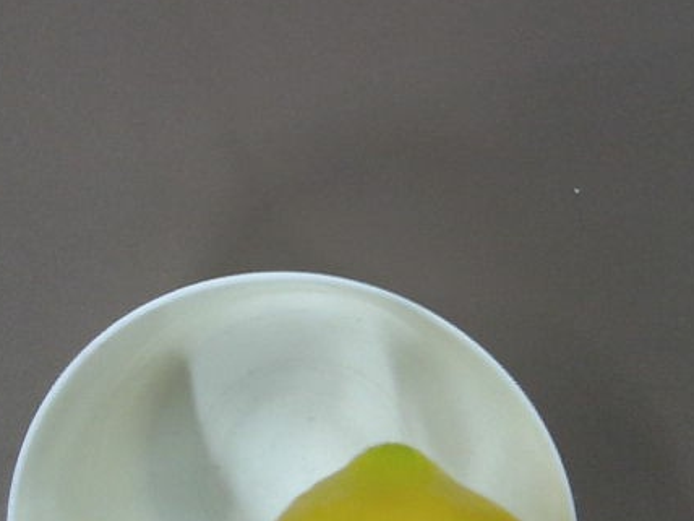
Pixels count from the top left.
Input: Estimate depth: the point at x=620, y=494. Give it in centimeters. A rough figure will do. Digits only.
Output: 20
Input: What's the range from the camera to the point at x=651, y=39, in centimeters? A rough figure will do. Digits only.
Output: 19
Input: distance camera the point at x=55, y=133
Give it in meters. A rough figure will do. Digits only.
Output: 0.20
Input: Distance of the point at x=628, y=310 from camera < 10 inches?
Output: yep
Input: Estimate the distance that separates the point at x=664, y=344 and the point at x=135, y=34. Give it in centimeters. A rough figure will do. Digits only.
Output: 16
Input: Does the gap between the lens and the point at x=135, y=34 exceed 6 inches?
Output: yep
